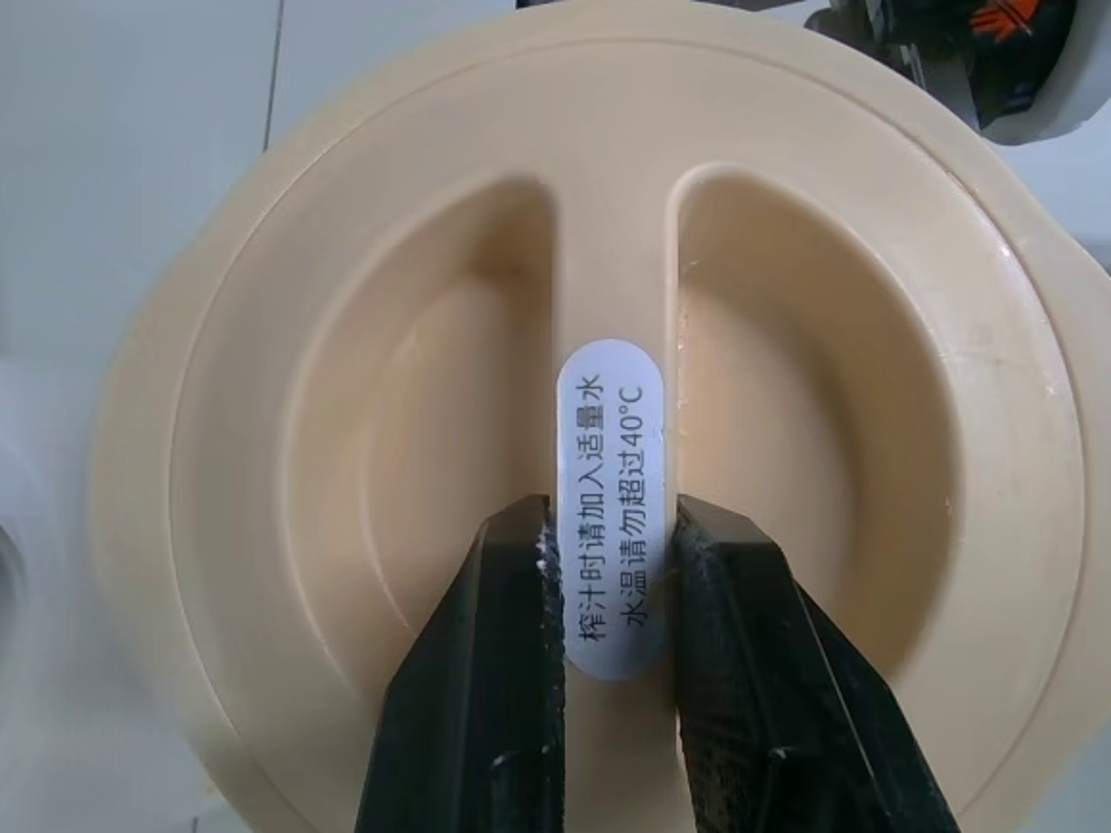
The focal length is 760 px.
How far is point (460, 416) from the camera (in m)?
0.112
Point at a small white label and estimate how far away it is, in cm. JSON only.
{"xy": [610, 387], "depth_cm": 9.2}
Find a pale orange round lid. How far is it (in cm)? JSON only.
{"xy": [901, 368], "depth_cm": 10.2}
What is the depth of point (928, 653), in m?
0.093
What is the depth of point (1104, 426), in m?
0.093
